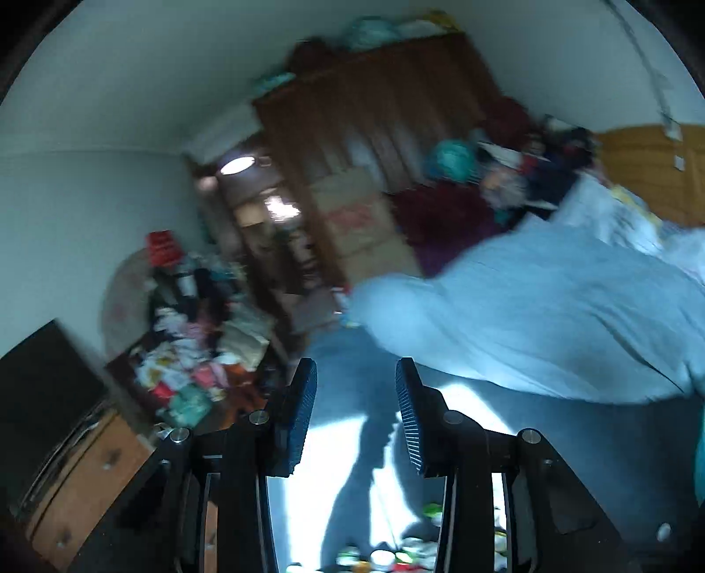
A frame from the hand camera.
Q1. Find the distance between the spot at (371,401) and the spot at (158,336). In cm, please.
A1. Around 128 centimeters.

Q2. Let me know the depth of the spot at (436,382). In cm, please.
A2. About 74 centimeters.

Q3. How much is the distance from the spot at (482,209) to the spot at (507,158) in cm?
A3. Looks like 42 centimeters.

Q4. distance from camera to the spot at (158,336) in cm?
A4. It's roughly 126 centimeters from the lens.

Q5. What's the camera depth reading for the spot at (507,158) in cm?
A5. I'd say 138 centimeters.

